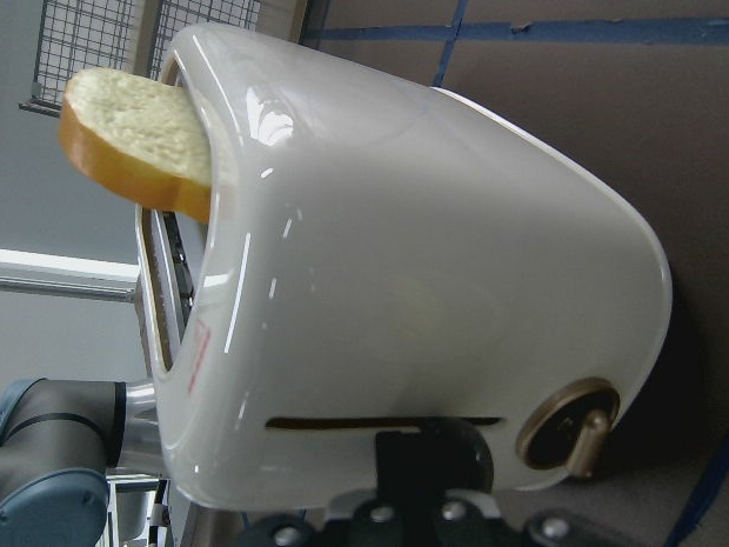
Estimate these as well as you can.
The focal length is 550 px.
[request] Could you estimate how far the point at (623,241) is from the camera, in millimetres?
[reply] Roughly 186 millimetres.
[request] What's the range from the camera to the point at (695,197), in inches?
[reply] 7.9 inches or so.
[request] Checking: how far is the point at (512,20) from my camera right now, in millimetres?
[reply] Roughly 300 millimetres.
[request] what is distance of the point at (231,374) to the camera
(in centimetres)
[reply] Close to 13.7 centimetres.
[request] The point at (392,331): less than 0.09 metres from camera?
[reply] No
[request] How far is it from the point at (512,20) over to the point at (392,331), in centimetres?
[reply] 23.1 centimetres
